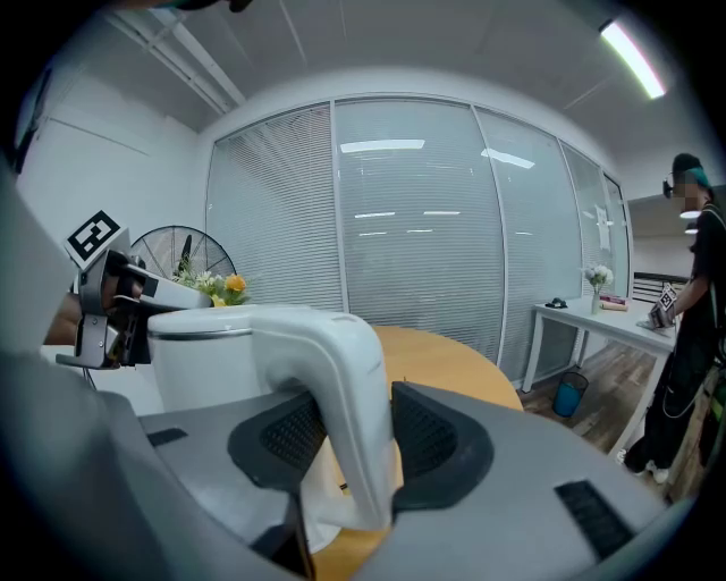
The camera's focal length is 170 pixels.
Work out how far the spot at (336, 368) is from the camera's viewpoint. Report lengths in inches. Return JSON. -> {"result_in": 3.2}
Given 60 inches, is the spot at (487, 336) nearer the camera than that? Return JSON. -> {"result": true}
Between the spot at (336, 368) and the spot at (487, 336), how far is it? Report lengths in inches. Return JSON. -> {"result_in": 50.8}
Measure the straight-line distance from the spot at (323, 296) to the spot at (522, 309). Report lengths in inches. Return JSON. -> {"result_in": 54.3}
